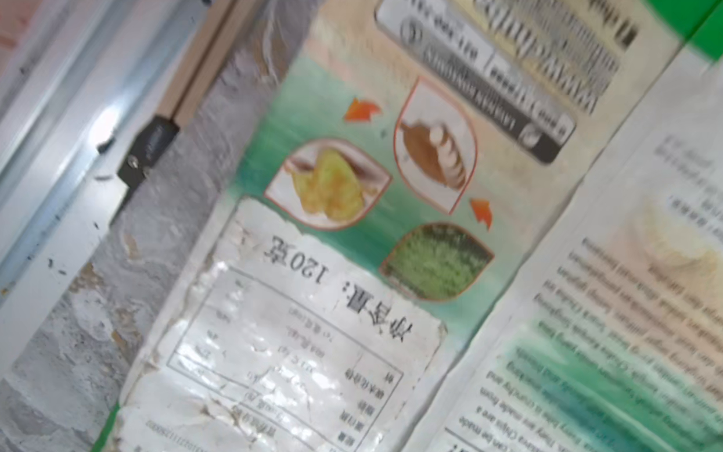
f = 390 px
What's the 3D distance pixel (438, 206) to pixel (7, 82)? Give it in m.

Approximately 0.143 m

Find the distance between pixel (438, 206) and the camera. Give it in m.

Approximately 0.116 m

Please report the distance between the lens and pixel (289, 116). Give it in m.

Approximately 0.120 m

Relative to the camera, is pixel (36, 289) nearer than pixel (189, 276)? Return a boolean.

False

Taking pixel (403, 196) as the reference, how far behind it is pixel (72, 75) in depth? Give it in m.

Approximately 0.025 m

